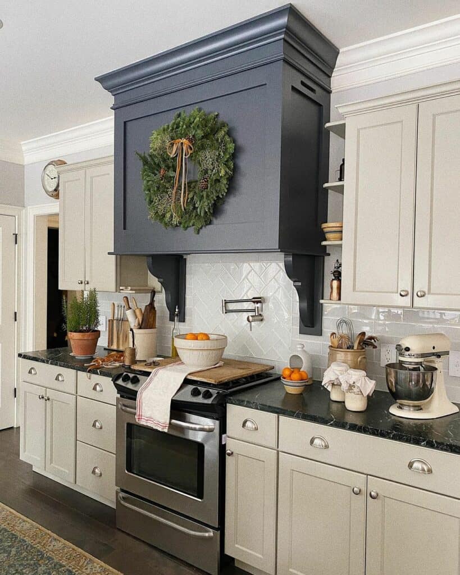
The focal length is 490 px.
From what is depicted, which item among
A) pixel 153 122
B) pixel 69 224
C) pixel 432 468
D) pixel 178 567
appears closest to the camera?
pixel 432 468

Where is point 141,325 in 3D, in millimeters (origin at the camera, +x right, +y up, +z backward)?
(-602, -262, -3326)

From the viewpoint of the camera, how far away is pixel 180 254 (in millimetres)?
3193

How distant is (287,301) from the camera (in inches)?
115

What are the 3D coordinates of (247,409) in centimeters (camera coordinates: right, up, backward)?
(8, -59, -236)

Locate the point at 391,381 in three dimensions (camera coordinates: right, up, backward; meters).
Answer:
(0.71, -0.41, -2.14)

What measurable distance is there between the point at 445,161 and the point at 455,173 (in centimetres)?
7

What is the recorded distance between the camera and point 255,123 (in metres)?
2.51

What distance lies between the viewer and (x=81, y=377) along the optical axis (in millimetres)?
3225

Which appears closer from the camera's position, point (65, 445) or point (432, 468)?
point (432, 468)

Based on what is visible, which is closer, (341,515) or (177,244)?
(341,515)

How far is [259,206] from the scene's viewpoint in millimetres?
2496

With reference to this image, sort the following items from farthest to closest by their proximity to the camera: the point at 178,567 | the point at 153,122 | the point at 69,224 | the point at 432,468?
the point at 69,224 > the point at 153,122 > the point at 178,567 > the point at 432,468

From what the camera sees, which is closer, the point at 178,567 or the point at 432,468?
the point at 432,468

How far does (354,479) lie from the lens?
203 centimetres

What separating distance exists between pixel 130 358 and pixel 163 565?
3.84 ft

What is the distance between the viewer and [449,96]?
2.10 meters

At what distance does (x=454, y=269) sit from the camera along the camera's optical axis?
2.09 m

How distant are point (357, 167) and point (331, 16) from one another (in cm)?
72

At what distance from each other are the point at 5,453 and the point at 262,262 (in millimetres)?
2733

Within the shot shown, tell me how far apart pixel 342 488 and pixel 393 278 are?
3.11ft

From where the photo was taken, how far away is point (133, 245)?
3.07 m

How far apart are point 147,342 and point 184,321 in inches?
13.7
